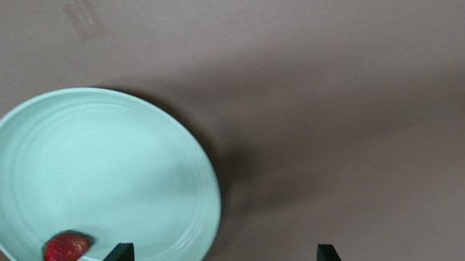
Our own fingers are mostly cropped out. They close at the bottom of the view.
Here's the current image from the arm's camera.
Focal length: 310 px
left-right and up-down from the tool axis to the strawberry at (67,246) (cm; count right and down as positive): (-14.6, 4.5)
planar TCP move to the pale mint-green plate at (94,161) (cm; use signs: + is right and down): (-12.3, -2.8)
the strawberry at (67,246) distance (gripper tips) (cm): 18.2
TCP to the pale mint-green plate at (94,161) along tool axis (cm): 10.7
